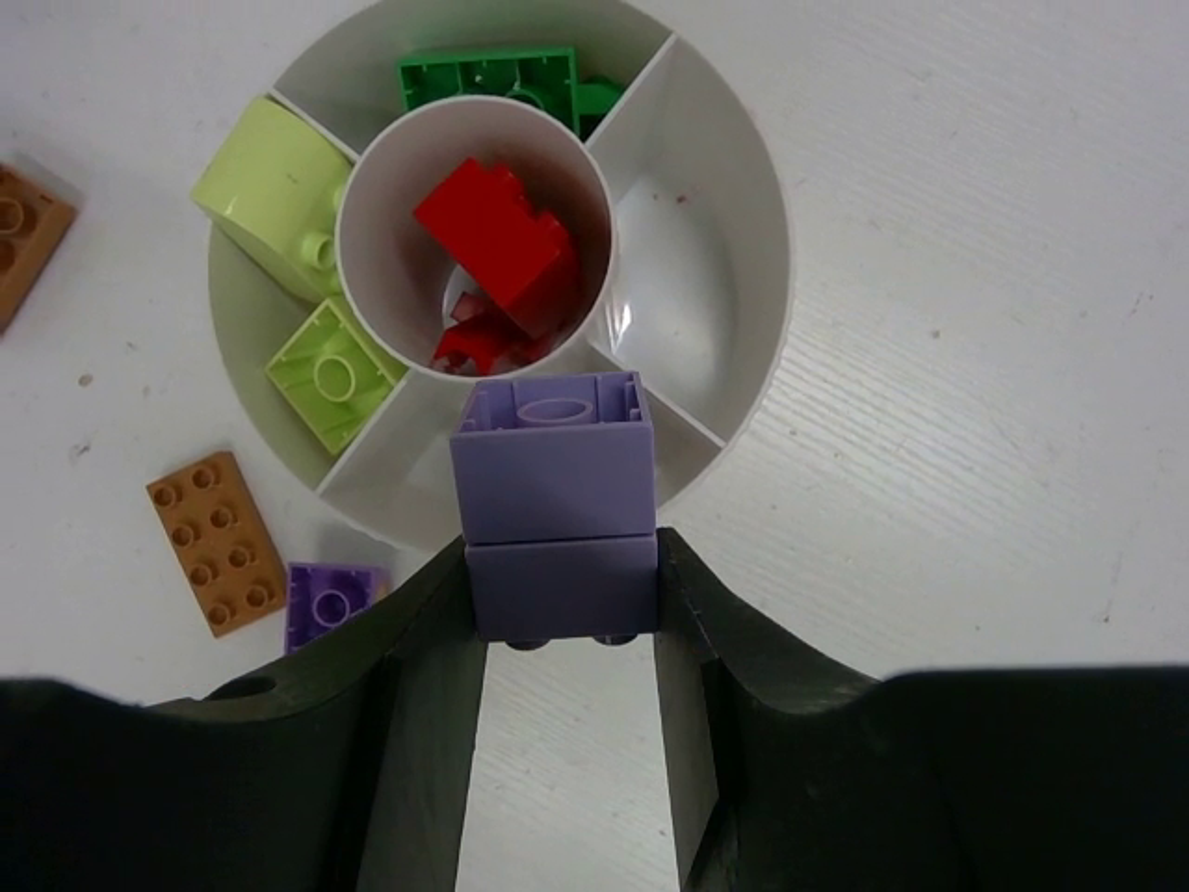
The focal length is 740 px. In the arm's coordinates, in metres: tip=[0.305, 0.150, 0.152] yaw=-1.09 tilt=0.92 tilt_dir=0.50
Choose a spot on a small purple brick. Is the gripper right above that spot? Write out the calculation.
Small purple brick: pixel (580, 586)
Going straight down, the gripper lands at: (572, 546)
Gap right in the image ~ 0.003 m
Gap up in the image ~ -0.005 m
Image right, in the arm's axes = (cos(yaw), sin(yaw)) = (cos(-1.09), sin(-1.09)) = (0.462, -0.887)
Image up, in the arm's axes = (-sin(yaw), cos(yaw)) = (0.887, 0.462)
Move = gap right * image right + gap up * image up = 0.003 * (0.462, -0.887) + (-0.005) * (0.887, 0.462) = (-0.003, -0.005) m
Target = tip + move = (0.305, 0.150) + (-0.003, -0.005) = (0.302, 0.145) m
Length of the move = sqrt((-0.003)**2 + (-0.005)**2) = 0.006 m
Lined up (within 0.02 m)? 0.006 < 0.02, so yes
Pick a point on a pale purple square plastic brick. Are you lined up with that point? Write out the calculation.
Pale purple square plastic brick: pixel (550, 454)
Going straight down, the gripper lands at: (572, 546)
Gap right in the image ~ -0.002 m
Gap up in the image ~ 0.017 m
Image right, in the arm's axes = (cos(yaw), sin(yaw)) = (cos(-1.09), sin(-1.09)) = (0.462, -0.887)
Image up, in the arm's axes = (-sin(yaw), cos(yaw)) = (0.887, 0.462)
Move = gap right * image right + gap up * image up = -0.002 * (0.462, -0.887) + 0.017 * (0.887, 0.462) = (0.014, 0.010) m
Target = tip + move = (0.305, 0.150) + (0.014, 0.010) = (0.319, 0.160) m
Length of the move = sqrt(0.014**2 + 0.010**2) = 0.017 m
Lined up (within 0.02 m)? 0.017 < 0.02, so yes
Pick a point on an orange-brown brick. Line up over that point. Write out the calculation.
Orange-brown brick: pixel (220, 539)
Going straight down, the gripper lands at: (572, 546)
Gap right in the image ~ -0.140 m
Gap up in the image ~ -0.007 m
Image right, in the arm's axes = (cos(yaw), sin(yaw)) = (cos(-1.09), sin(-1.09)) = (0.462, -0.887)
Image up, in the arm's axes = (-sin(yaw), cos(yaw)) = (0.887, 0.462)
Move = gap right * image right + gap up * image up = -0.140 * (0.462, -0.887) + (-0.007) * (0.887, 0.462) = (-0.071, 0.121) m
Target = tip + move = (0.305, 0.150) + (-0.071, 0.121) = (0.234, 0.271) m
Length of the move = sqrt((-0.071)**2 + 0.121**2) = 0.140 m
Lined up already (within 0.02 m)? 0.140 >= 0.02, so no
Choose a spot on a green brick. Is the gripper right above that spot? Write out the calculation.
Green brick: pixel (331, 372)
Going straight down, the gripper lands at: (572, 546)
Gap right in the image ~ -0.069 m
Gap up in the image ~ 0.044 m
Image right, in the arm's axes = (cos(yaw), sin(yaw)) = (cos(-1.09), sin(-1.09)) = (0.462, -0.887)
Image up, in the arm's axes = (-sin(yaw), cos(yaw)) = (0.887, 0.462)
Move = gap right * image right + gap up * image up = -0.069 * (0.462, -0.887) + 0.044 * (0.887, 0.462) = (0.007, 0.082) m
Target = tip + move = (0.305, 0.150) + (0.007, 0.082) = (0.312, 0.232) m
Length of the move = sqrt(0.007**2 + 0.082**2) = 0.082 m
Lined up (within 0.02 m)? 0.082 >= 0.02, so no
